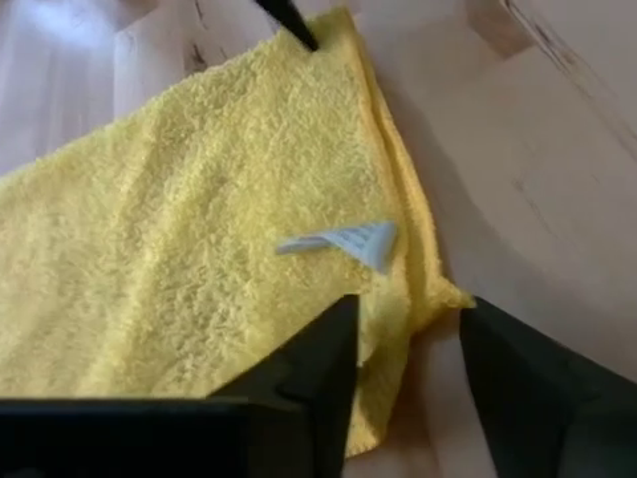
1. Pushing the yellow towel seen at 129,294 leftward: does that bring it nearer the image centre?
No
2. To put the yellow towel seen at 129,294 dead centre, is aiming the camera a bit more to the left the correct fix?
Yes
